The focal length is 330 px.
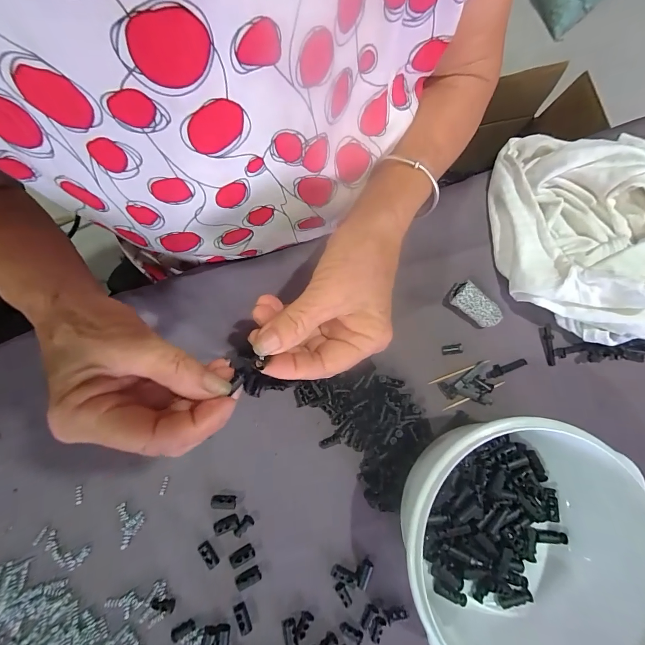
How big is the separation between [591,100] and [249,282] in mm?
725

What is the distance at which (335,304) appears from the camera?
0.195m

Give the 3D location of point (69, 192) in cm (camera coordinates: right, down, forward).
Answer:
(-16.5, -8.4, 21.5)

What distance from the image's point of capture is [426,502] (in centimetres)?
20.8

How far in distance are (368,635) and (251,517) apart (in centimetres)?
12.4

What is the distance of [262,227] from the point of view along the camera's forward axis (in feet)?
0.866

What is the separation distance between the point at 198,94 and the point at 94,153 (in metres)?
0.072

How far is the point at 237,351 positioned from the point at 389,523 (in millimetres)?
190

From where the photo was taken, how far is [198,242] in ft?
0.827

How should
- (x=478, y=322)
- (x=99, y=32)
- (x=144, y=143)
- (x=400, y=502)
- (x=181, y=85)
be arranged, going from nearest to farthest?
(x=99, y=32)
(x=181, y=85)
(x=144, y=143)
(x=400, y=502)
(x=478, y=322)

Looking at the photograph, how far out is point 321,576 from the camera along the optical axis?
10.42 inches

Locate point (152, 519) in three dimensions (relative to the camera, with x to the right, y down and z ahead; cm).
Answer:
(-13.7, 15.9, 26.7)

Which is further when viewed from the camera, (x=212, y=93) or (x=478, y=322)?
(x=478, y=322)

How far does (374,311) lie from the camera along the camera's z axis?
20.5 cm

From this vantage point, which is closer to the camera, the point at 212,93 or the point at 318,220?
the point at 212,93

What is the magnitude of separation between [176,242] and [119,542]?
0.239 meters

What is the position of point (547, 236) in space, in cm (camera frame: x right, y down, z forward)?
(20.0, -7.7, 29.4)

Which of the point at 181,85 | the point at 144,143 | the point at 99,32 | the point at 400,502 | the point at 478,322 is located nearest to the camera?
the point at 99,32

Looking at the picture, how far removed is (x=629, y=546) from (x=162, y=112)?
1.277ft

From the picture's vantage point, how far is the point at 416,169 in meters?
0.232

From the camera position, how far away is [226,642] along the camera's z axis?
248 millimetres

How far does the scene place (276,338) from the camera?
195 millimetres

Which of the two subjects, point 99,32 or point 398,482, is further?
point 398,482
